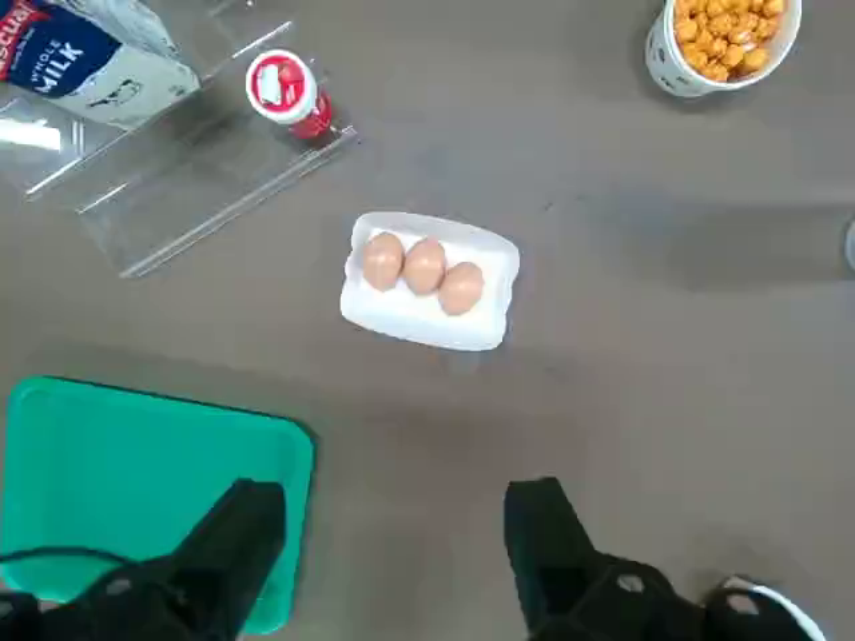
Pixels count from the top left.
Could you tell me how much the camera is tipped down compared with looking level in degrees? 81
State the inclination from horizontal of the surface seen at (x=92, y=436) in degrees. 0
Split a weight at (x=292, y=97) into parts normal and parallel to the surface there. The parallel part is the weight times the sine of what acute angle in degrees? 7
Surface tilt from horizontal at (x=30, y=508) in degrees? 24
